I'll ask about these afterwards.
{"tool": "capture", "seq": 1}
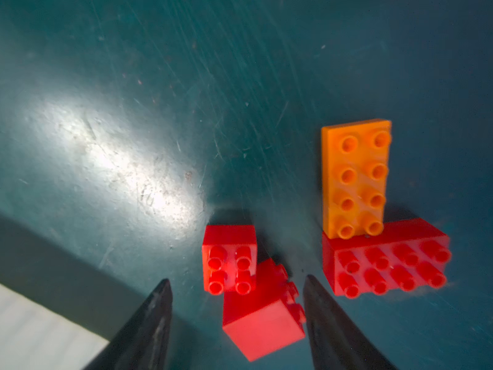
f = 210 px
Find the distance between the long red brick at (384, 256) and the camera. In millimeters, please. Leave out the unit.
125
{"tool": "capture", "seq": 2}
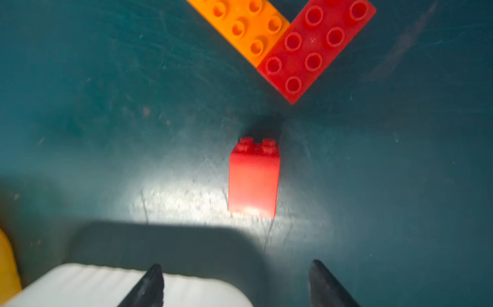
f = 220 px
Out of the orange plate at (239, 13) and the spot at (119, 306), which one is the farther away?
orange plate at (239, 13)
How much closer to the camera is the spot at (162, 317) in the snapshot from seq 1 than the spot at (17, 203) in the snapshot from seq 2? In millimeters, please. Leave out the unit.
123
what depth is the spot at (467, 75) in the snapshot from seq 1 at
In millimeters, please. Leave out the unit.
113
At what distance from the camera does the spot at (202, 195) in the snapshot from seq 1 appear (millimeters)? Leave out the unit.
128
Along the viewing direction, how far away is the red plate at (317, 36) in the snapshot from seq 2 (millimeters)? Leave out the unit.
129
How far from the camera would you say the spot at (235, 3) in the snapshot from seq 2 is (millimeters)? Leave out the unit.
135
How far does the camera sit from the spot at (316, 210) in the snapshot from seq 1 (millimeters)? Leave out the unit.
137
